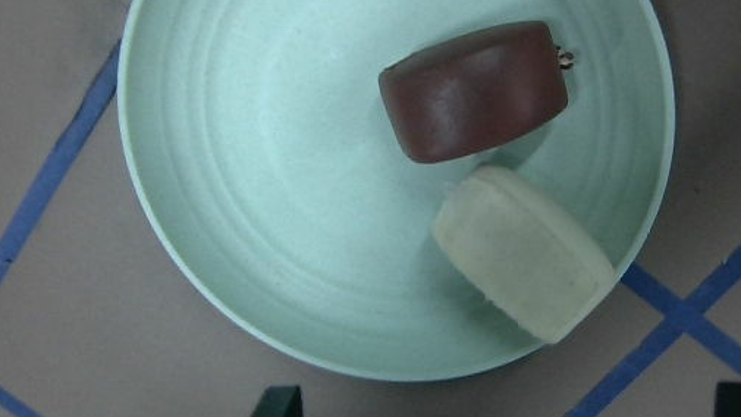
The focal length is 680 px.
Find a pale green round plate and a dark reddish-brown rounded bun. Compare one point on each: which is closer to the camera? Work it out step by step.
Pale green round plate: pixel (241, 172), depth ≈ 26.8 cm
Dark reddish-brown rounded bun: pixel (474, 91), depth ≈ 21.6 cm
Compare the depths: 21.6 < 26.8
Closer: dark reddish-brown rounded bun
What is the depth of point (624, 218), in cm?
24.8
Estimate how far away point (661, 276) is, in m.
0.269
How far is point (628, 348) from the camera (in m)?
0.278
